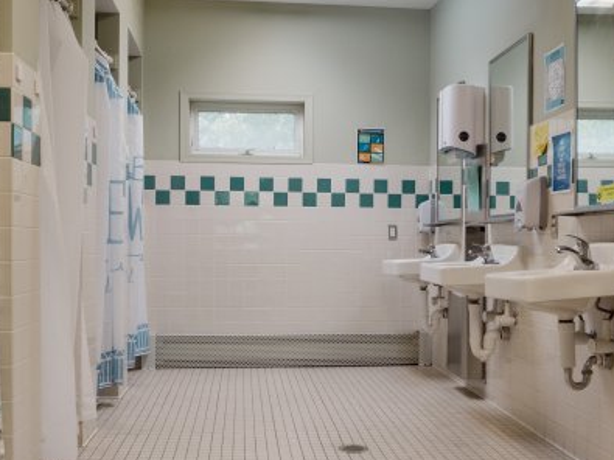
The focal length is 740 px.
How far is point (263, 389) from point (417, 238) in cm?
166

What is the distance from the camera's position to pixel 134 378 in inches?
188

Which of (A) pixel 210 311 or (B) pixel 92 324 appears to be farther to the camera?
(A) pixel 210 311

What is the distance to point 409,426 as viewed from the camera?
3.53 m

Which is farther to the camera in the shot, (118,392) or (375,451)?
(118,392)

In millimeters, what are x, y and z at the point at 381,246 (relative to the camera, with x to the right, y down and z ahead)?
(543, 119, 5352)

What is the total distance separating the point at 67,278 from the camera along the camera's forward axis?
2610 mm

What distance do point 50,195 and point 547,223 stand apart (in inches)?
81.2

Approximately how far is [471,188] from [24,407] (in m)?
2.84

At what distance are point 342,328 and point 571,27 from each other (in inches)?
111

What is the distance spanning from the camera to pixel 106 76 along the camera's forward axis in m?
3.70

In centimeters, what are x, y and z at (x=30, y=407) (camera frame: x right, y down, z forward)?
(-88, 57, 236)

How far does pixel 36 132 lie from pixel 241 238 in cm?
288

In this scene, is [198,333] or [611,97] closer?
[611,97]

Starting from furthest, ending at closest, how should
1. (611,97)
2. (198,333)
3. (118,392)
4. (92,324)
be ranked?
(198,333) → (118,392) → (92,324) → (611,97)

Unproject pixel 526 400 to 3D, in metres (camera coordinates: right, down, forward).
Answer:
(1.06, 0.82, 3.52)

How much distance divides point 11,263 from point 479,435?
2.20 m

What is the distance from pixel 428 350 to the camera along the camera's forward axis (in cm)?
525

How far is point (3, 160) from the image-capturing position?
221 cm

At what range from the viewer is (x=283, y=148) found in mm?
5469

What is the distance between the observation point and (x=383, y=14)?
5.42 meters

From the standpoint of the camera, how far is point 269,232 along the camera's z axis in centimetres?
528

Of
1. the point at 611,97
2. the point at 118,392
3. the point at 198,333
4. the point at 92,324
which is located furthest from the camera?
the point at 198,333
